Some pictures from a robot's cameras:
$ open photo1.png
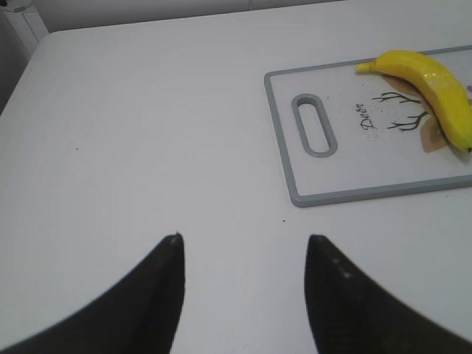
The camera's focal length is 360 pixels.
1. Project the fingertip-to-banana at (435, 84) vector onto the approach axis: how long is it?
34.3 cm
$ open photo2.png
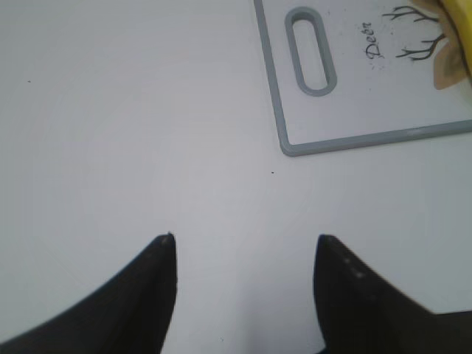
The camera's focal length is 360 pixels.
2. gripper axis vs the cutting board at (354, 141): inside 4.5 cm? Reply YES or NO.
NO
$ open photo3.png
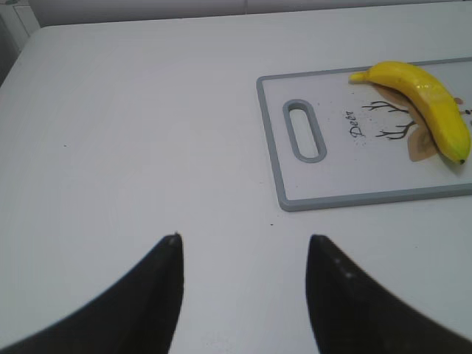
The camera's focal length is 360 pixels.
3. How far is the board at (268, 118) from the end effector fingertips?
36.9 cm
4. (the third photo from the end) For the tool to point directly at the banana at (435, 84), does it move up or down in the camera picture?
Up
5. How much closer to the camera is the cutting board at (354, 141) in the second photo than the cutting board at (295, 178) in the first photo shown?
6.2 cm
